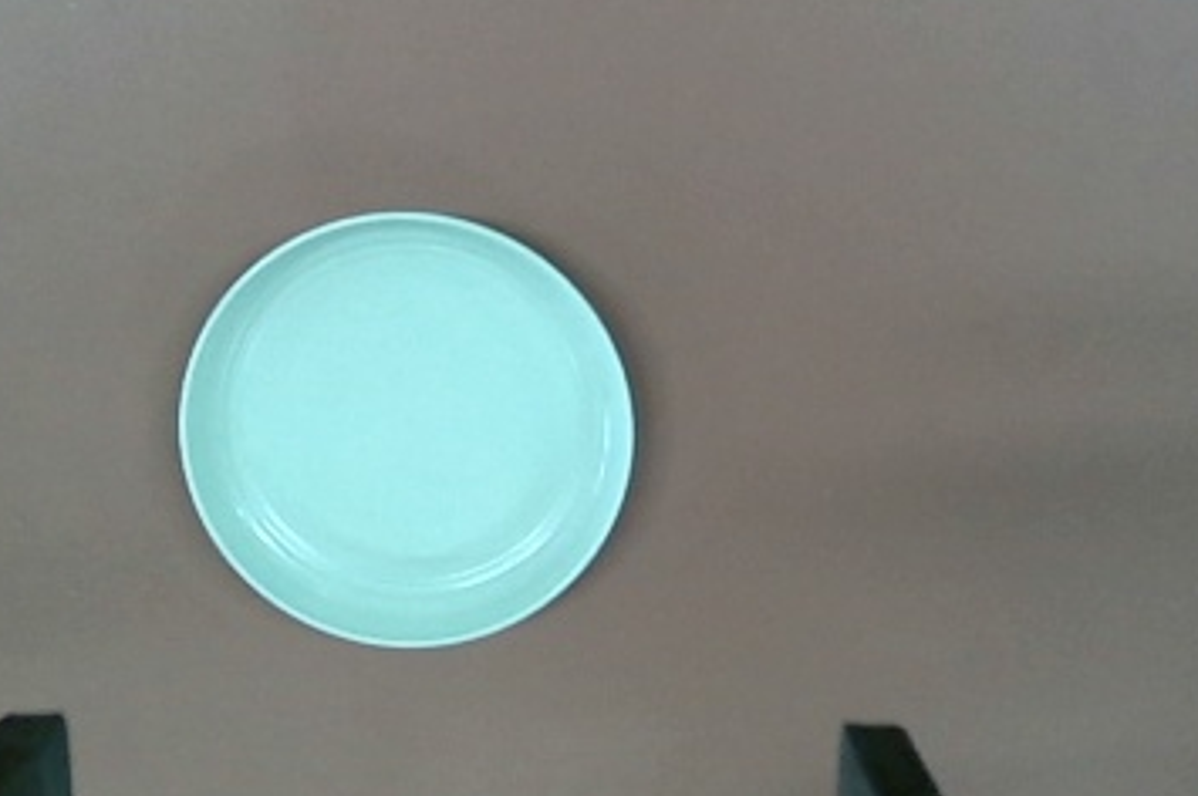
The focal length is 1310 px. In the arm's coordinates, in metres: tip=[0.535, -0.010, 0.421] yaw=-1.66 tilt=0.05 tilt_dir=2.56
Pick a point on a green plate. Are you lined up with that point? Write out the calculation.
Green plate: pixel (413, 426)
Where the gripper would land: (537, 271)
Offset right in the picture: about -0.058 m
Offset up in the picture: about -0.072 m
Picture right, in the arm's axes = (cos(yaw), sin(yaw)) = (cos(-1.66), sin(-1.66)) = (-0.089, -0.996)
Picture up, in the arm's axes = (-sin(yaw), cos(yaw)) = (0.996, -0.089)
Move = offset right * picture right + offset up * picture up = -0.058 * (-0.089, -0.996) + (-0.072) * (0.996, -0.089) = (-0.067, 0.064) m
Target = tip + move = (0.535, -0.010) + (-0.067, 0.064) = (0.468, 0.054) m
Length of the move = sqrt((-0.067)^2 + 0.064^2) = 0.093 m
Lined up (within 0.02 m)? 0.093 >= 0.02, so no
